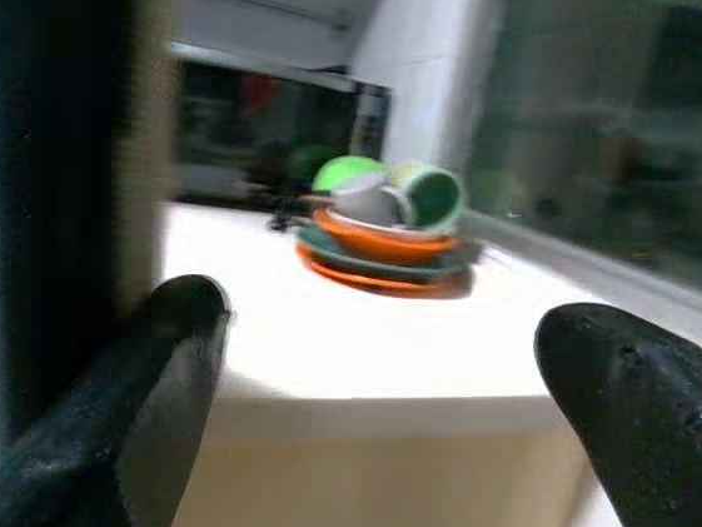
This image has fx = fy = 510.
- depth to the surface at x=637, y=414 (centimetres): 7.0
- the surface at x=180, y=493/the surface at x=474, y=74 farther from lens: surface at x=474, y=74
- the surface at x=472, y=9 camera range (centimetres): 82.9
- camera-nearest of the surface at x=607, y=308 and the surface at x=340, y=149: surface at x=607, y=308
- distance from camera to the surface at x=422, y=21 (centimetres): 92.9
